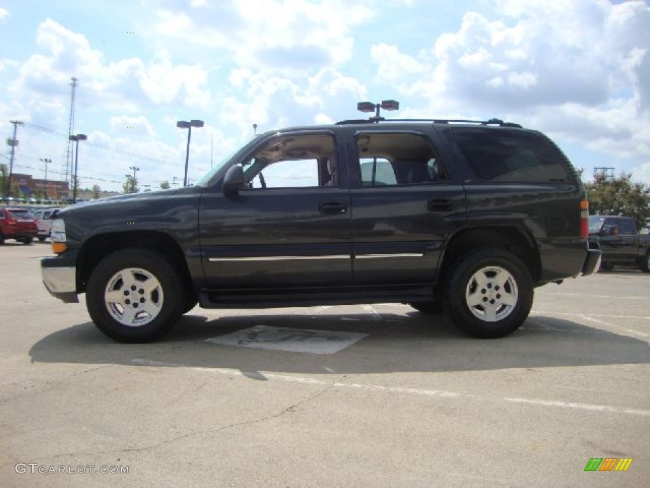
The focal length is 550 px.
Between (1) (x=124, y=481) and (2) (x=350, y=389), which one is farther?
(2) (x=350, y=389)

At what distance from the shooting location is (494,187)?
5.34 metres

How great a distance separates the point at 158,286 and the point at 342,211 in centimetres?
184

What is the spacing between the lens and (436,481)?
263cm

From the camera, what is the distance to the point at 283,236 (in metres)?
5.05

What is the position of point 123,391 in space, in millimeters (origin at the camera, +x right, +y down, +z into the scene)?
(-1406, 1030, 3859)

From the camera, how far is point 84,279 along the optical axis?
5.37 metres

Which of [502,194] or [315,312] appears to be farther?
[315,312]

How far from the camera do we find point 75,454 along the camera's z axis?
2920 millimetres

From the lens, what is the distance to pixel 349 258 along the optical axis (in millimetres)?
5125

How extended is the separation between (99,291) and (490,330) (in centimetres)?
368

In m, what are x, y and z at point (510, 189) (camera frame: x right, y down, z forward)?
(1.79, -0.52, 5.35)

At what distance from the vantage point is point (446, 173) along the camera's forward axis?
212 inches

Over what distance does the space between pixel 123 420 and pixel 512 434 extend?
2.29 m

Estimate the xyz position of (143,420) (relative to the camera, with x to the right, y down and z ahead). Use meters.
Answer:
(-1.10, 1.07, 3.34)

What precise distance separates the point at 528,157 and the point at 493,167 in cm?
41

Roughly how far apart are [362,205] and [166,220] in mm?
1796

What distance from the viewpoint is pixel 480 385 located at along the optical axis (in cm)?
399

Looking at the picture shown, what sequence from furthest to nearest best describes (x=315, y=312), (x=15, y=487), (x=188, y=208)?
1. (x=315, y=312)
2. (x=188, y=208)
3. (x=15, y=487)

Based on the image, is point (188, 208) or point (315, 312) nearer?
point (188, 208)

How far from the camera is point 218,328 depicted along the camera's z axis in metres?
6.02

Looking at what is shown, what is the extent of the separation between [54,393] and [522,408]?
10.3 ft

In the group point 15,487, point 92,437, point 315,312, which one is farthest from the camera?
point 315,312
